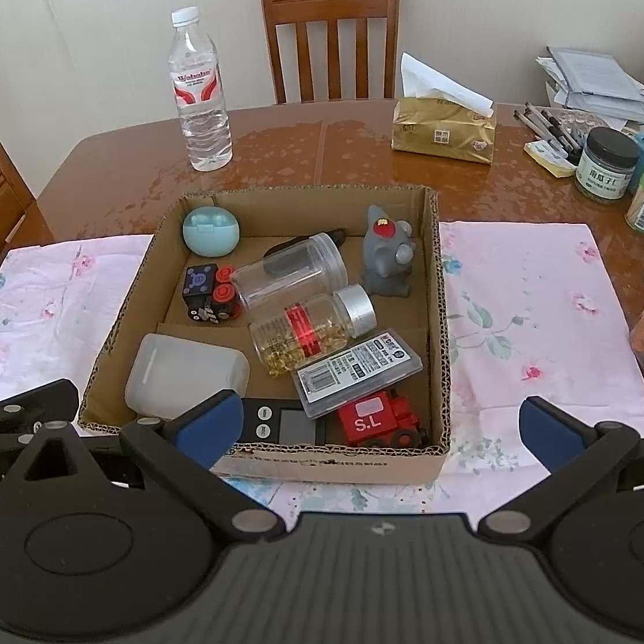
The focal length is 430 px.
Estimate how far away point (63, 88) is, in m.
1.06
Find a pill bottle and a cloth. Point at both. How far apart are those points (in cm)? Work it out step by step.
Pill bottle: at (315, 327), depth ≈ 30.3 cm
Cloth: at (536, 319), depth ≈ 38.2 cm
Gap in the image plane ≈ 19.1 cm
Depth gap = 38.2 - 30.3 = 7.9 cm
Distance = sqrt(gap in the image plane^2 + depth gap^2) = sqrt(19.1^2 + 7.9^2) = 20.7 cm
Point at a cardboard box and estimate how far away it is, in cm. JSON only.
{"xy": [273, 214], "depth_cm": 40.9}
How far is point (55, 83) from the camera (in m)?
1.03
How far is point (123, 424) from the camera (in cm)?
28.2
